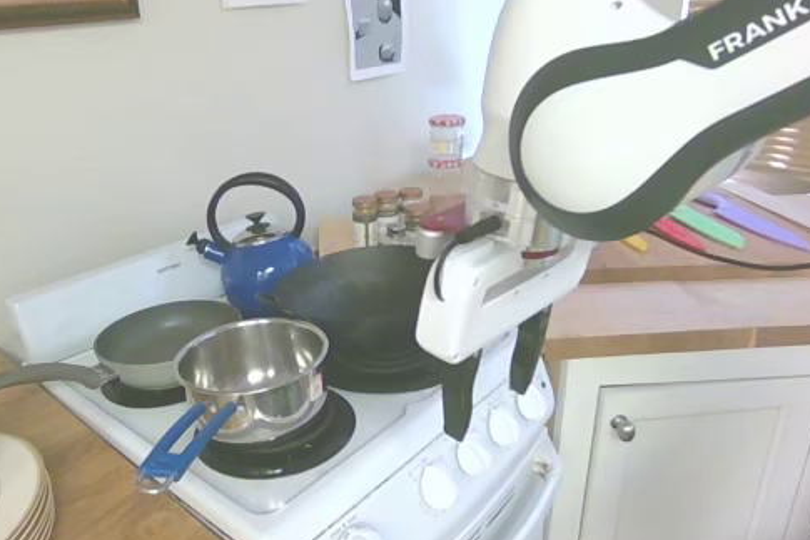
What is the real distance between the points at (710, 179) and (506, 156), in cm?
13.3
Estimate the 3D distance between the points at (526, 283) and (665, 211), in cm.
18.7
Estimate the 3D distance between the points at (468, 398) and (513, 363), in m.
0.096
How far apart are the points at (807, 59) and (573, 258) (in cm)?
29.4
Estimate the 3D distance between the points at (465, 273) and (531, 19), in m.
0.169
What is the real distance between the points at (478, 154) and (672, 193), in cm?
17.9
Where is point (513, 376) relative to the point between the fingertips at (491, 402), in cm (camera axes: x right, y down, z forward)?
2.7, -1.8, 2.4
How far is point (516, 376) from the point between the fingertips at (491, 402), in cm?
4.0
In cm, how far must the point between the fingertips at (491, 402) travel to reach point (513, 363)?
4.5
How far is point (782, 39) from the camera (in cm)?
27.4
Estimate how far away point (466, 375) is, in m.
0.518
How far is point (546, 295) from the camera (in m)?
0.542
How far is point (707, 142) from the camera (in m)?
0.300
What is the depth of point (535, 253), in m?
0.487
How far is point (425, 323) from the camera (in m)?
0.478
